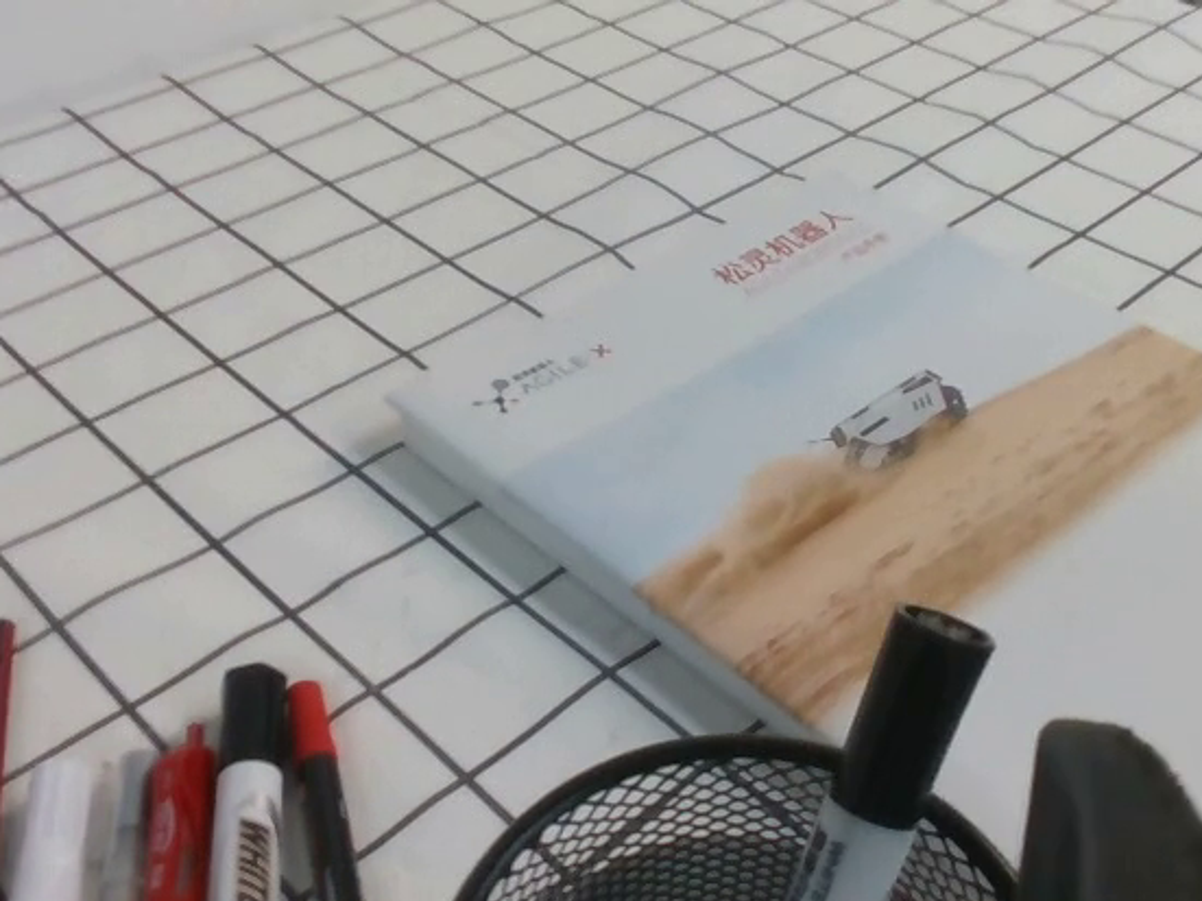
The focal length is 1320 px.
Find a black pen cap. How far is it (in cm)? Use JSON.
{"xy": [932, 655], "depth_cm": 19.1}
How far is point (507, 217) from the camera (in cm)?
52.1
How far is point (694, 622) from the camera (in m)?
0.34
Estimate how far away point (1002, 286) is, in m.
0.46
